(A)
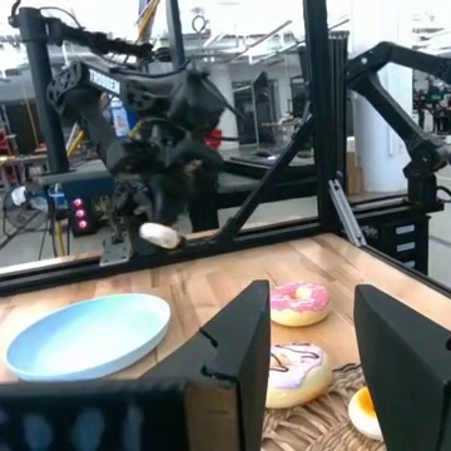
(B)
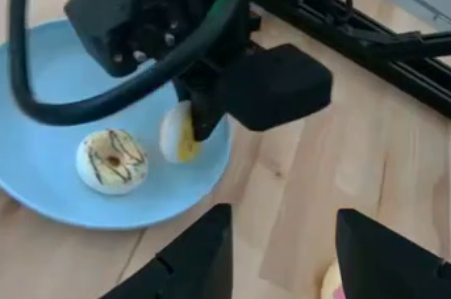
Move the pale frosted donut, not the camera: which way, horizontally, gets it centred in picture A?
left

